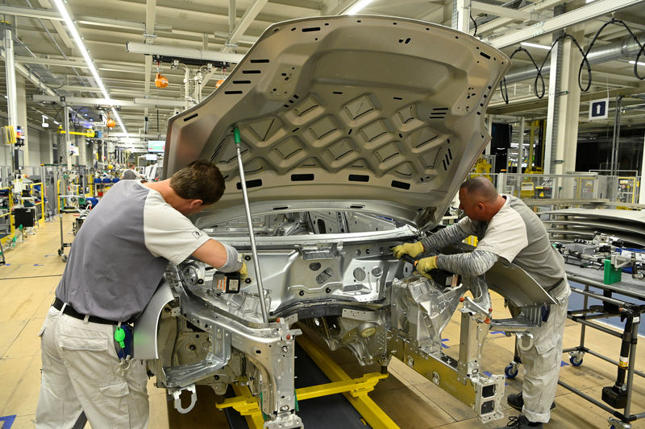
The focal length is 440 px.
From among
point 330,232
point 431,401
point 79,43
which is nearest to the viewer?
point 431,401

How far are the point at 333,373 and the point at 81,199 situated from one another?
6.34m

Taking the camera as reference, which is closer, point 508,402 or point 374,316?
point 374,316

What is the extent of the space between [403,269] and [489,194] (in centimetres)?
74

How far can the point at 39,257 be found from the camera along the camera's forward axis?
7371mm

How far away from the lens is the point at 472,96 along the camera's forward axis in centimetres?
212

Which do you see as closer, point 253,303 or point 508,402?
point 253,303

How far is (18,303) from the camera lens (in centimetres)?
497

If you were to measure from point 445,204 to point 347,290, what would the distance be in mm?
822

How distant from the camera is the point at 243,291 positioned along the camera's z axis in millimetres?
2367

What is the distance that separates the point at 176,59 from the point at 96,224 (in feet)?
17.5

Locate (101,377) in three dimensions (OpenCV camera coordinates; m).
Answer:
(-0.94, 0.70, 1.87)

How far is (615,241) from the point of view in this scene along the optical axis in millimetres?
3406

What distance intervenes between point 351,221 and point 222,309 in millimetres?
1764

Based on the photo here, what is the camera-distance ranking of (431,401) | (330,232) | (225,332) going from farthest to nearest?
(330,232), (431,401), (225,332)

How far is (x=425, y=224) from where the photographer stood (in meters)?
2.97

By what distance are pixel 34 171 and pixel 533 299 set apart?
44.2 feet

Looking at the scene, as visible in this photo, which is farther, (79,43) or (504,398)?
(79,43)

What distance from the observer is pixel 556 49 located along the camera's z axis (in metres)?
6.91

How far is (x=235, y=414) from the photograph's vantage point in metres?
2.81

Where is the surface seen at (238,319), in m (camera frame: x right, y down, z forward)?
(-0.38, 0.47, 1.98)

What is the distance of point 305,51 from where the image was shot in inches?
69.2

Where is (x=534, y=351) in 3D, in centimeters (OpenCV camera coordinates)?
(128, 83, 264)
